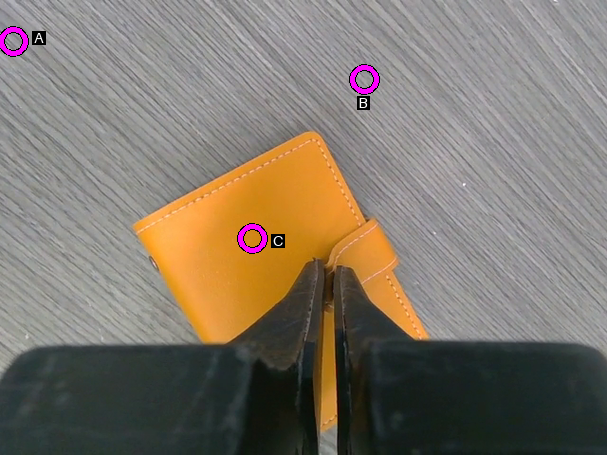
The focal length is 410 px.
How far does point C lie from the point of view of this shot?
~151 mm
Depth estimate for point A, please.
~159 mm
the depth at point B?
~173 mm
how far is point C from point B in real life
~83 mm
